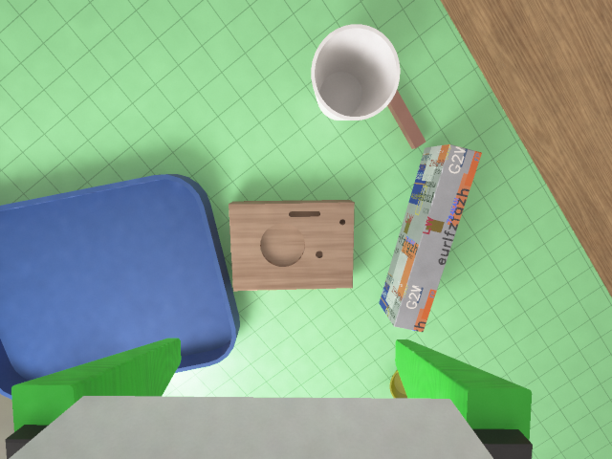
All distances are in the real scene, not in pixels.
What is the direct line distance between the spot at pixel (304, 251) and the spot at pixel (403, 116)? ~18.4cm.
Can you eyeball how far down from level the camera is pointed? ~79 deg.
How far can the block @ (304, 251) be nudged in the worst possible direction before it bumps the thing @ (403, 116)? ~9.1cm.
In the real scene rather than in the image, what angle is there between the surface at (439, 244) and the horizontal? ~0 deg.
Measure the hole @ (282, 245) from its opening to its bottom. ~0.6cm.
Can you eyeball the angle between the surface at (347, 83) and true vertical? ~90 deg.
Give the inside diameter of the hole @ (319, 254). ~0.9cm.
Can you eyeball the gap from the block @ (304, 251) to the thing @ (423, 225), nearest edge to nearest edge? ~4.5cm.
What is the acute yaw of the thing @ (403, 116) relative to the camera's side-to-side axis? ~57 deg.
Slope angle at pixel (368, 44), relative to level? ~82 deg.
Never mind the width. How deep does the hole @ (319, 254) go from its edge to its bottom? ~0.6cm.
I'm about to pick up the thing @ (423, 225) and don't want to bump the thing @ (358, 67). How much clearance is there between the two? ~7.8cm.
